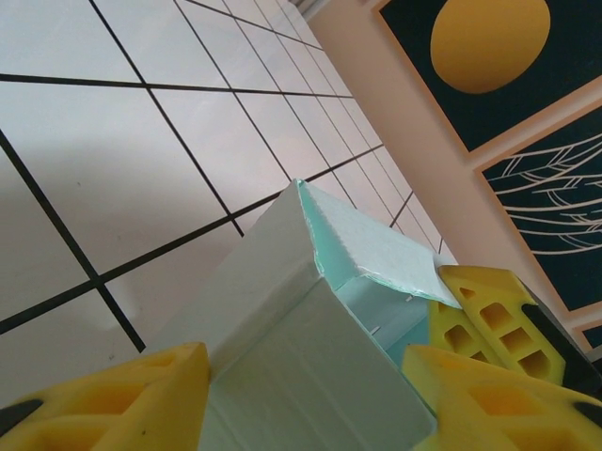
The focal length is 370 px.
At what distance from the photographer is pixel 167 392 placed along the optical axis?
2.66 inches

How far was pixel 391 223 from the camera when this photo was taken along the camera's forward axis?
0.490m

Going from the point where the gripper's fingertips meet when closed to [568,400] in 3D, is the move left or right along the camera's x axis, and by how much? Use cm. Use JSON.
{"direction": "right", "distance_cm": 4.6}

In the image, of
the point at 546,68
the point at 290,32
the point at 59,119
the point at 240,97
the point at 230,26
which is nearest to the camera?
the point at 59,119

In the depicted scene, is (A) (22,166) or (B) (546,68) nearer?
(A) (22,166)

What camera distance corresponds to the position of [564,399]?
0.215ft

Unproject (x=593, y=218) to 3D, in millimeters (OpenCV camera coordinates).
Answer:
(503, -16, 630)

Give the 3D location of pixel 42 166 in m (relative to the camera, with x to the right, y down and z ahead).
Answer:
(-0.110, -0.026, 0.158)

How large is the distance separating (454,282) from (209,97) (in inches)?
8.85

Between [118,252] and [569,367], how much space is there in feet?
0.640

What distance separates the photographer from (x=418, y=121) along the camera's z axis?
69.3 centimetres

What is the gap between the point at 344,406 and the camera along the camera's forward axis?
8.3 cm

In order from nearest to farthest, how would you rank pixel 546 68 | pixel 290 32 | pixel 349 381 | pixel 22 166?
pixel 349 381 → pixel 22 166 → pixel 290 32 → pixel 546 68

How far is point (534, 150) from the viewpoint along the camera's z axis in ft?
2.091

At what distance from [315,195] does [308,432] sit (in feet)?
0.240

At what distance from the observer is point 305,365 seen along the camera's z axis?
0.282 feet

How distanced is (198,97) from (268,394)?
243mm

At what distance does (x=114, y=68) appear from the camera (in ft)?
0.725

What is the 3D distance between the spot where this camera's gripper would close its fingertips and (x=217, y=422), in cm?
2.7

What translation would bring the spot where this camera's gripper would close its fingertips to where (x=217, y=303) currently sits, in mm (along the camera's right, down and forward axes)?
(-27, -10, 23)

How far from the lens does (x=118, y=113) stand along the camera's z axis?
0.677 ft

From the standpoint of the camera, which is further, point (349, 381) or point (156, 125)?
point (156, 125)

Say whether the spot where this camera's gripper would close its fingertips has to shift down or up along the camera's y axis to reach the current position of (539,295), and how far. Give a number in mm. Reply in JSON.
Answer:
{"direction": "down", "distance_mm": 94}

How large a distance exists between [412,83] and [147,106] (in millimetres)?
578

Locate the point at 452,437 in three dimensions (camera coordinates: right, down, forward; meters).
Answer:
(0.028, 0.038, 0.066)

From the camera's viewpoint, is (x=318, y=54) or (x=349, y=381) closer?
(x=349, y=381)

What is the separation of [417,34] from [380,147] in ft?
0.722
